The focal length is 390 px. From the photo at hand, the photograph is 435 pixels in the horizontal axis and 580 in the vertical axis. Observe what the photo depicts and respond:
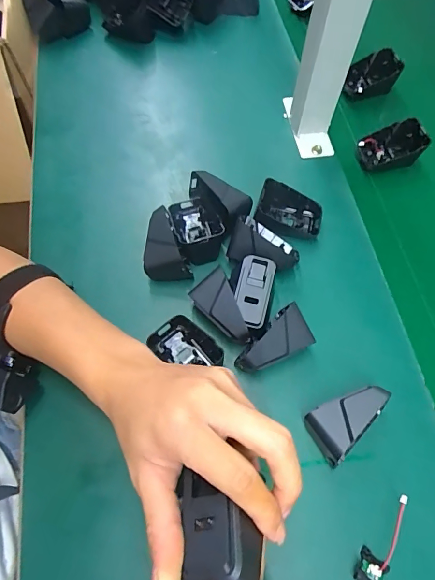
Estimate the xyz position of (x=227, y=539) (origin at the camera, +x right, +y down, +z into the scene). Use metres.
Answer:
(0.005, 0.123, 0.190)

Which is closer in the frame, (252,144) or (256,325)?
(256,325)

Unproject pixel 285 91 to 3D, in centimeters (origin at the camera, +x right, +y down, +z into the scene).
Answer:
(8.9, -26.1, 50.9)

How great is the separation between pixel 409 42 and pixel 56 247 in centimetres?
77.6

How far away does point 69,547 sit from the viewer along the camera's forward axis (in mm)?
279

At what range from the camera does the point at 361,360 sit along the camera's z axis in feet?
1.181

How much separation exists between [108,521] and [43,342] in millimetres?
143

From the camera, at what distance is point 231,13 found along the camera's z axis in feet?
1.889

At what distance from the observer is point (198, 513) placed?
0.201 metres

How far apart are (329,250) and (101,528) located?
0.325 m

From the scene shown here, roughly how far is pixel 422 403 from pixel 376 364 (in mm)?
48

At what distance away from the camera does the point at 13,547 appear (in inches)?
14.89

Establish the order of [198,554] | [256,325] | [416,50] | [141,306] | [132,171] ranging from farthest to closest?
[416,50] → [132,171] → [141,306] → [256,325] → [198,554]

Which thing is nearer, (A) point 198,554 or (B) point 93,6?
(A) point 198,554

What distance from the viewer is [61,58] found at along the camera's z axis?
1.669 feet

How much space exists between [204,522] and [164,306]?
0.216 meters

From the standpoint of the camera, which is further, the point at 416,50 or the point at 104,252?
the point at 416,50

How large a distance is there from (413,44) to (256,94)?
0.464 metres

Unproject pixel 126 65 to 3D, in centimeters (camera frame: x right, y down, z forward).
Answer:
(-12.2, -30.1, 51.9)

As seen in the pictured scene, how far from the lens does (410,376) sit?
1.141 ft

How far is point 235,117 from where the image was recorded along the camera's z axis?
495 mm

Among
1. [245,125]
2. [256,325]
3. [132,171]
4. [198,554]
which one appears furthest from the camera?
[245,125]

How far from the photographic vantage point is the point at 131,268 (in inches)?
15.88
